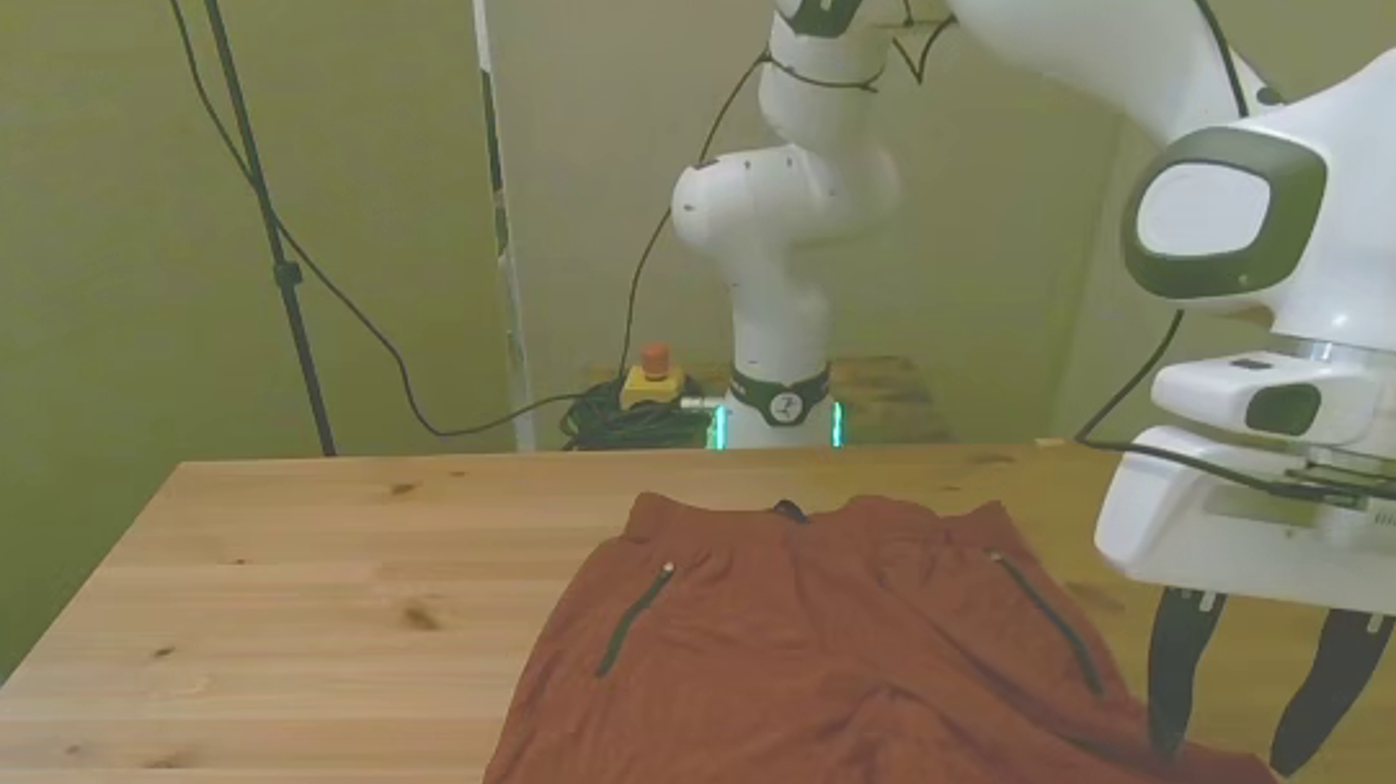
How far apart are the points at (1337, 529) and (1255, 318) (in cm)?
13.0
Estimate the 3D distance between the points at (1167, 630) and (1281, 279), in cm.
17.7
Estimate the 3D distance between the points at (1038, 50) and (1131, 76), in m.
0.061
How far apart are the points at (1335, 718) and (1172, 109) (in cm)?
37.6
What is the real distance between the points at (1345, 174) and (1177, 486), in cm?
15.5
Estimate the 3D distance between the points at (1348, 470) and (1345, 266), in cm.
9.2
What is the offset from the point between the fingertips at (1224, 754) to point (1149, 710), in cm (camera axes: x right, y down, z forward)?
-4.0, -2.3, 0.0
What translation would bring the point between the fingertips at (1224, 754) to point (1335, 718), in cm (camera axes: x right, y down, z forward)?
4.8, -2.2, -1.6
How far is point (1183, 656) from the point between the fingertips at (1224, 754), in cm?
7.4
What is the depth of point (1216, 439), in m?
0.460
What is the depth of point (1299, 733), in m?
0.534
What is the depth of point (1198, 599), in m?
0.499
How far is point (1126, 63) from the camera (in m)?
0.629
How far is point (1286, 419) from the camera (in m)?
0.451
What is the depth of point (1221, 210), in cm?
48.6
